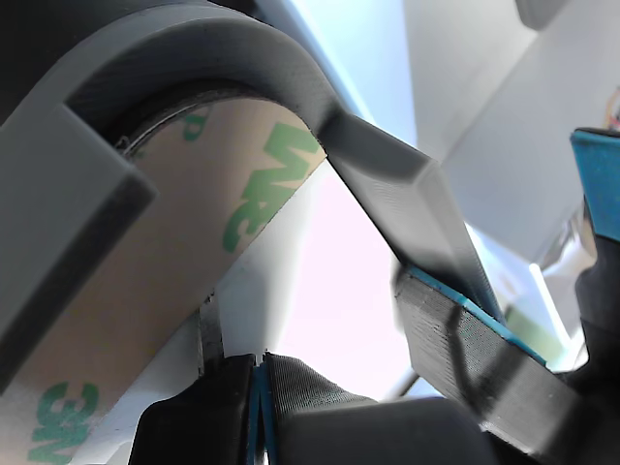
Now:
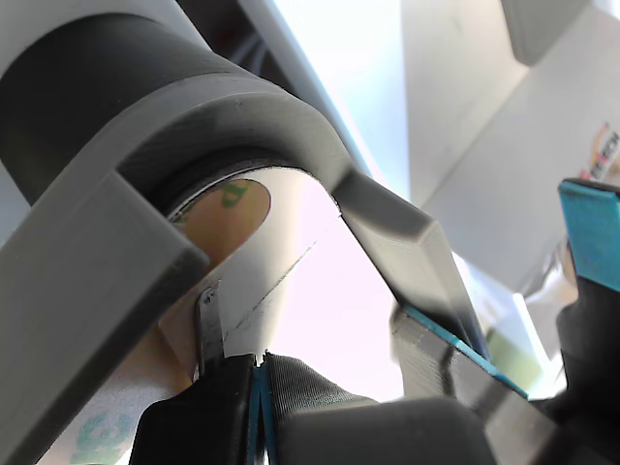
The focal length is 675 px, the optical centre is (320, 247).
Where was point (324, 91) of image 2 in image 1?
[322, 54]
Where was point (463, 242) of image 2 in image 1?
[476, 212]
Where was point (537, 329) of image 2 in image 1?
[555, 303]
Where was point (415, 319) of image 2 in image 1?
[418, 279]
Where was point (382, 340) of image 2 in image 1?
[384, 305]
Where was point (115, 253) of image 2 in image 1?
[55, 187]
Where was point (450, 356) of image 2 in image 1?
[458, 317]
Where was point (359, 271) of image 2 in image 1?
[353, 224]
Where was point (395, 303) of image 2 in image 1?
[397, 263]
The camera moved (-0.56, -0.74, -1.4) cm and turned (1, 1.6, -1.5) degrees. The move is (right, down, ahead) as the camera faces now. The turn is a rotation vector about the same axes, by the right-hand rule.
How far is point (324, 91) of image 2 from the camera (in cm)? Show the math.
In image 1: (322, 54)
Lens distortion: too large to triangulate
Estimated depth ≈ 26.5 cm
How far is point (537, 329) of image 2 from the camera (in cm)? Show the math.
In image 1: (555, 303)
Lens distortion: too large to triangulate
Estimated depth ≈ 38.2 cm
